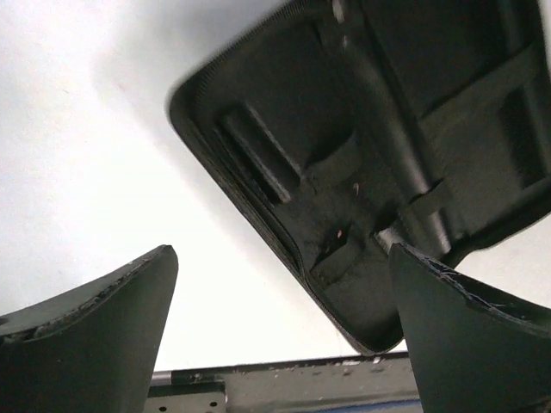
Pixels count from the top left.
How far is the surface at [483, 48] from the surface at [58, 184] in centimeters? No need to be exact. -> approximately 27 cm
What's the range from the camera to the surface at [537, 259] in centimeters? No need to be exact. -> approximately 31 cm
How far away does the surface at [121, 220] sit from the point where this was shot in centimeters? No need to be exact. -> approximately 24 cm
For my depth test, please say which of the surface at [164, 76] and the surface at [490, 385] is the farther object. -> the surface at [164, 76]
Estimate how far the surface at [164, 76] lies from the surface at [537, 259] in the physical scene. Use centimeters. No need to be exact. -> approximately 32 cm
Verify: the surface at [58, 184] has smaller depth from the camera than the surface at [282, 105]. Yes or no? -> no
